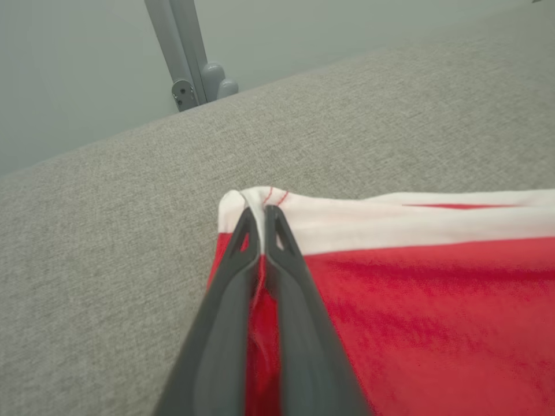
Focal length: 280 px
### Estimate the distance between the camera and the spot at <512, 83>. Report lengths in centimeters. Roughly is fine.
around 18 cm

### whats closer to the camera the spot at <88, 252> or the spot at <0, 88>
the spot at <88, 252>

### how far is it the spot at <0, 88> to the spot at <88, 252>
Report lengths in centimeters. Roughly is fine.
around 40 cm

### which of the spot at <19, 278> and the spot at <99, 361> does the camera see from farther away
the spot at <19, 278>

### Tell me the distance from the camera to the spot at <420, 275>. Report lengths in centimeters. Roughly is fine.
around 10 cm

